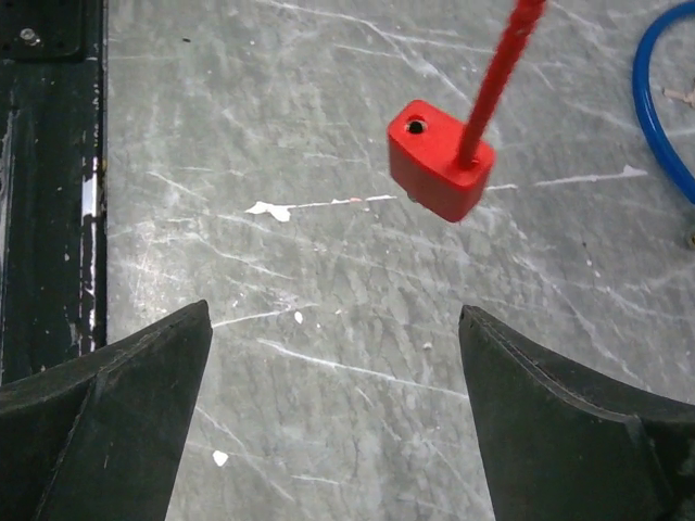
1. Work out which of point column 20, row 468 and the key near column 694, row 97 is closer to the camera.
point column 20, row 468
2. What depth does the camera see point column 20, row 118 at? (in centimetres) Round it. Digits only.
36
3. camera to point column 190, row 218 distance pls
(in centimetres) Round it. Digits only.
35
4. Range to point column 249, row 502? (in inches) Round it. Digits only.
12
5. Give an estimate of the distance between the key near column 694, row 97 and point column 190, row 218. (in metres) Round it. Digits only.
0.44
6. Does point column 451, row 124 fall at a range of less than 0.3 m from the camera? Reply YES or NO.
YES
